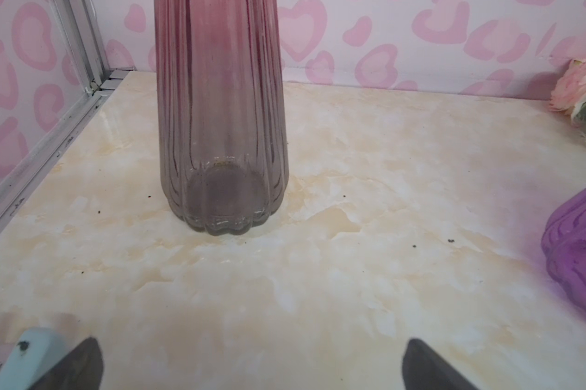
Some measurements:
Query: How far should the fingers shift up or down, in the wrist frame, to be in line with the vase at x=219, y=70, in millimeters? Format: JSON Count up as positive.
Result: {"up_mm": 61}
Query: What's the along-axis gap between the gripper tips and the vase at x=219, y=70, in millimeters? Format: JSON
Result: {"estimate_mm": 115}
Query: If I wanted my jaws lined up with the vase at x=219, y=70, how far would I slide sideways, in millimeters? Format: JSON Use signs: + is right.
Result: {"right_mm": -14}
